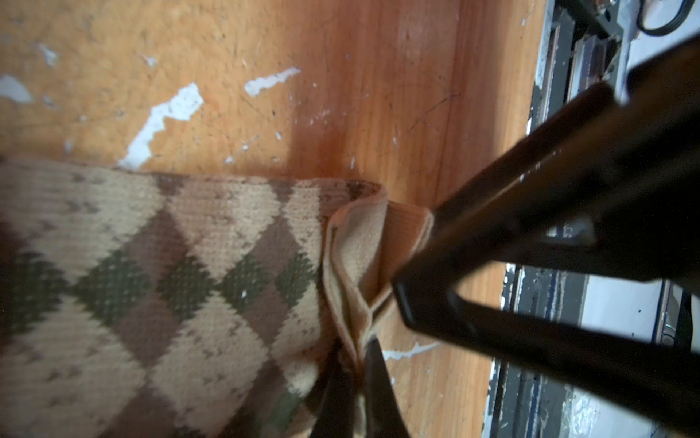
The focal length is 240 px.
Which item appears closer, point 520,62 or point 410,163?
point 410,163

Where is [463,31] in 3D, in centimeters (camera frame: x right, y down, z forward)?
(5.1, -7.9, 11.6)

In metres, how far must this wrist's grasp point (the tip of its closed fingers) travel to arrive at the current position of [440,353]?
0.062

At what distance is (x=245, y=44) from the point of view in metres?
0.074

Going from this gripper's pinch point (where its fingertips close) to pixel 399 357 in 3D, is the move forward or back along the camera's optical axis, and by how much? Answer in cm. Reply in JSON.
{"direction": "forward", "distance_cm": 2.3}

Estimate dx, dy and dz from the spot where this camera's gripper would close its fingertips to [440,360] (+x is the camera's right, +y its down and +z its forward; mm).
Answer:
(47, 24, 37)

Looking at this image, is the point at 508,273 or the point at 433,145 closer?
the point at 433,145

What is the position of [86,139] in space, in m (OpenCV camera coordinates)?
(-0.066, -0.016, 0.060)

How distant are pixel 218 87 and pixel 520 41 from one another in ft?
0.518

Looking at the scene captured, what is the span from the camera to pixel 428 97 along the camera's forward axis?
110 mm

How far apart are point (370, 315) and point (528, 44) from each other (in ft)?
0.541

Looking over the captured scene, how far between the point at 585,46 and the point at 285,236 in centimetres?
24.7

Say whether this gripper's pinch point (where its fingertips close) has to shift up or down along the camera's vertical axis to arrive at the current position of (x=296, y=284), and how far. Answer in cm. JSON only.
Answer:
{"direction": "up", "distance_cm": 2.9}

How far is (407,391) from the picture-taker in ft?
0.398

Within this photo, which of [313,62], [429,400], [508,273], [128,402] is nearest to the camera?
[128,402]

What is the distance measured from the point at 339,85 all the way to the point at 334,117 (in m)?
0.011

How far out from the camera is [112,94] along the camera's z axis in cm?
6.1

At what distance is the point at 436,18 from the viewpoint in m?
0.108

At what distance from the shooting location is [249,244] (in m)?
0.070

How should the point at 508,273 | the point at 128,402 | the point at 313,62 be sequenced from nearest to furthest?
1. the point at 128,402
2. the point at 313,62
3. the point at 508,273

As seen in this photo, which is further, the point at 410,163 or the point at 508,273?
the point at 508,273

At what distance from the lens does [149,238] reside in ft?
0.198

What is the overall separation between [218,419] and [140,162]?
2.84 inches

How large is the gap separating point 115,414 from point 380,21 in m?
0.138

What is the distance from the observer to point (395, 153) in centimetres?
10.4

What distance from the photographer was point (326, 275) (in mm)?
82

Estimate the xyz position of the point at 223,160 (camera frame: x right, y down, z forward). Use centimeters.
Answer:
(-4.0, -1.4, 7.4)
